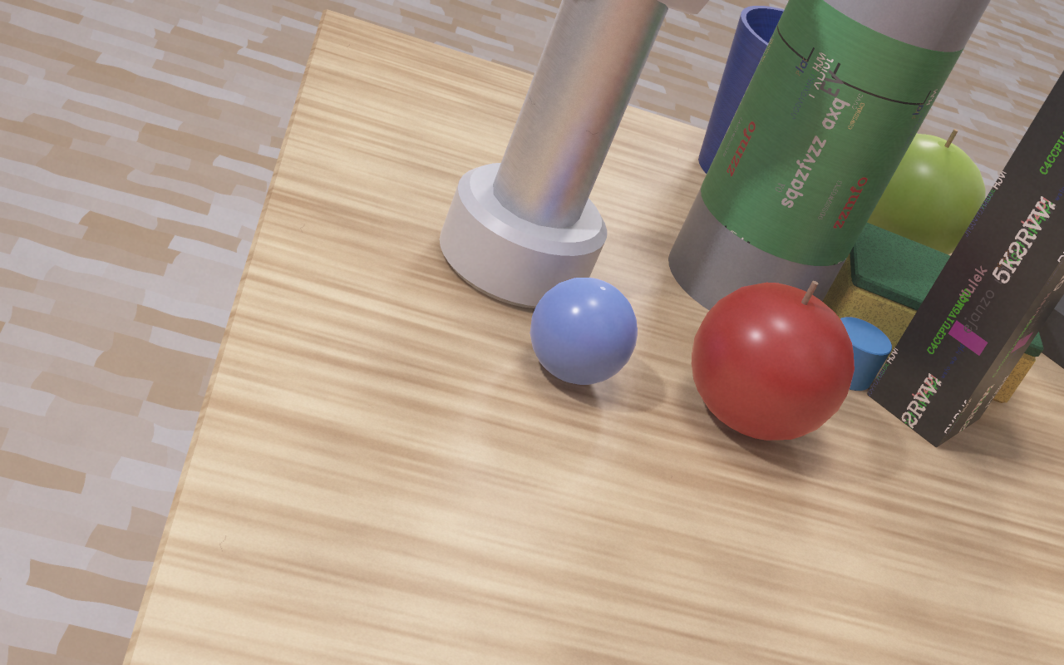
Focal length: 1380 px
**Give me the depth of the ball located at (583,331). Round it.**
The ball located at (583,331) appears at a camera distance of 0.53 metres.

**Give me the range from the camera to the point at (797,93). Round it.**
The point at (797,93) is at a depth of 0.59 metres.

**Please compute the straight-line distance between the ball located at (583,331) and the point at (336,283). Round it.**
The 3D distance between the ball located at (583,331) and the point at (336,283) comes to 0.10 metres.

**Which of these two is further from the camera: the point at (345,188), the point at (568,561)?**
Ranking the point at (345,188) and the point at (568,561) by depth, the farther comes out as the point at (345,188).

